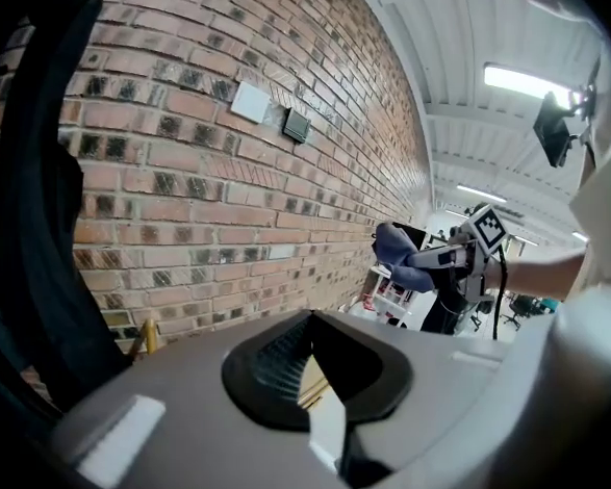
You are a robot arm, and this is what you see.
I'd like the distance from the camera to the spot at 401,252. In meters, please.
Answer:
It's roughly 0.247 m from the lens.
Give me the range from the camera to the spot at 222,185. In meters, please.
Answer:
It's roughly 0.349 m from the lens.
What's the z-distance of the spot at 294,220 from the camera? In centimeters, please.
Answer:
The camera is 55.8 cm from the spot at 294,220.
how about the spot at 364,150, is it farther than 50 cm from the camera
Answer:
Yes.
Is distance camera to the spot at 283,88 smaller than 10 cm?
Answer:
No.
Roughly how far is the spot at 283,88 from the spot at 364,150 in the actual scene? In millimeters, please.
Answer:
It comes to 524 mm.
